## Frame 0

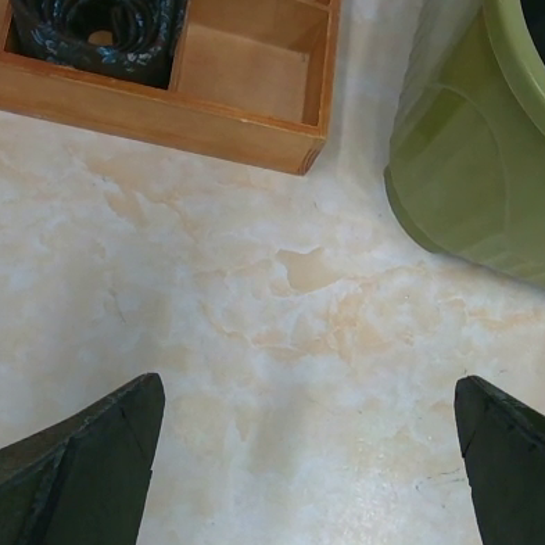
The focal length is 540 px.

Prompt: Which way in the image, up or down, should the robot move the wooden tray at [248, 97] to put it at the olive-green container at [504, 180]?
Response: Down

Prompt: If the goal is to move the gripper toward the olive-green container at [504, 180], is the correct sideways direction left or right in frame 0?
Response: Right

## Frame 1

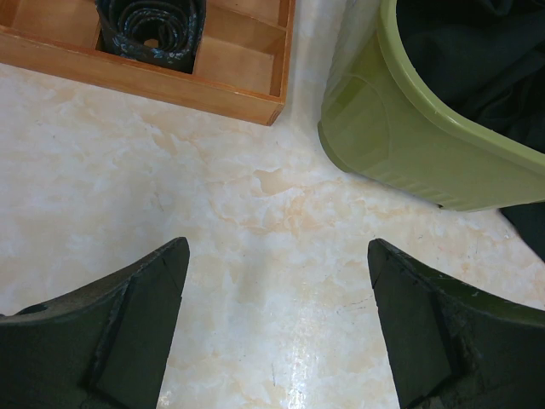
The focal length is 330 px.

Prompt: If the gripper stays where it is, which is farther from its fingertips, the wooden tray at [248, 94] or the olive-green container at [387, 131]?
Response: The wooden tray

